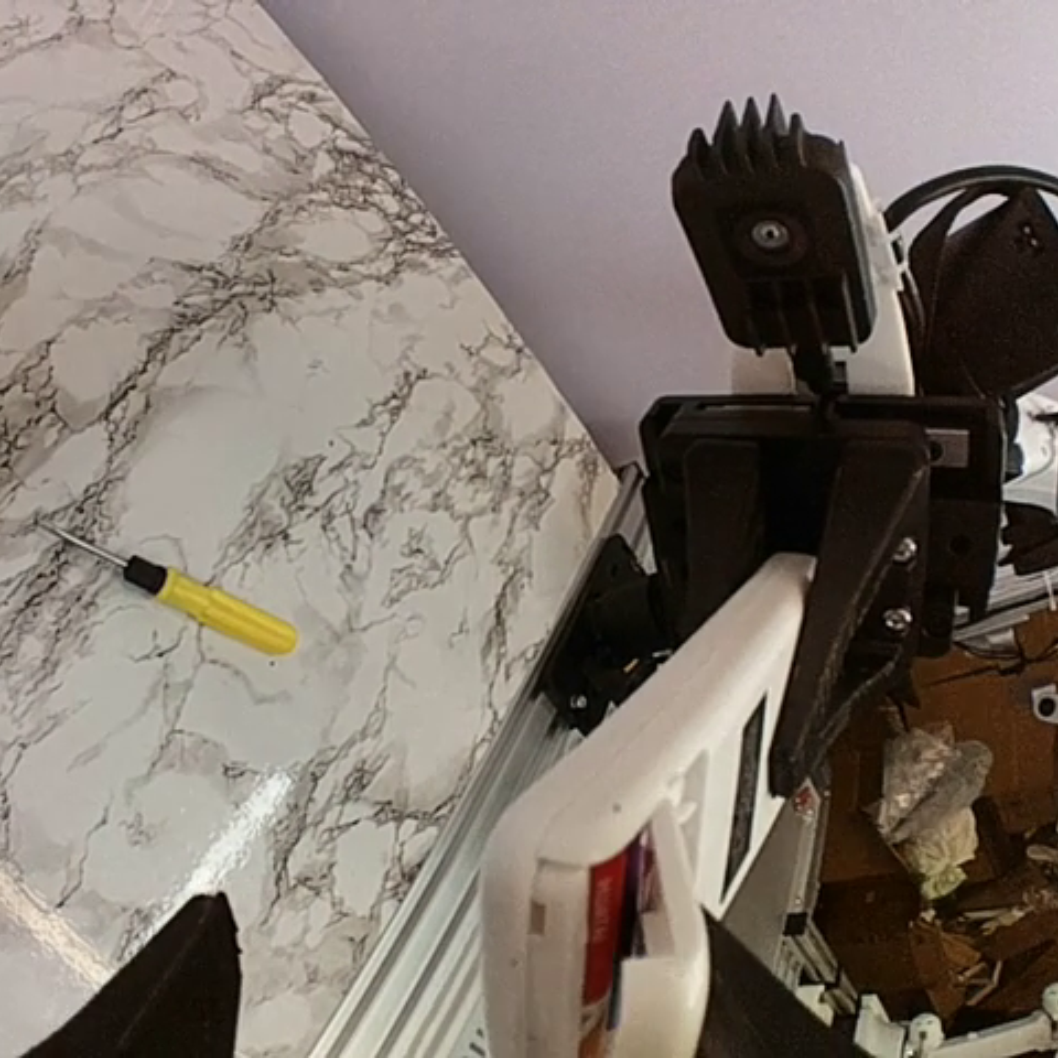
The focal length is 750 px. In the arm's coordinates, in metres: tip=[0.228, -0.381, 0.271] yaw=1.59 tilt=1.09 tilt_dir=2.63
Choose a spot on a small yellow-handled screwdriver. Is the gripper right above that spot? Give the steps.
Small yellow-handled screwdriver: at (206, 605)
Going straight down, the gripper lands at: (440, 932)
Offset right in the picture ~ 0.074 m (measured parallel to the ground, though from here the point appears left of the landing spot)
Offset up in the picture ~ 0.140 m
Picture right, in the arm's axes = (cos(yaw), sin(yaw)) = (cos(1.59), sin(1.59)) = (-0.019, 1.000)
Picture up, in the arm's axes = (-sin(yaw), cos(yaw)) = (-1.000, -0.019)
Move = offset right * picture right + offset up * picture up = 0.074 * (-0.019, 1.000) + 0.140 * (-1.000, -0.019) = (-0.141, 0.071) m
Target = tip + move = (0.228, -0.381) + (-0.141, 0.071) = (0.087, -0.310) m
Length of the move = sqrt((-0.141)**2 + 0.071**2) = 0.158 m
Lined up (within 0.02 m)? 0.158 >= 0.02, so no
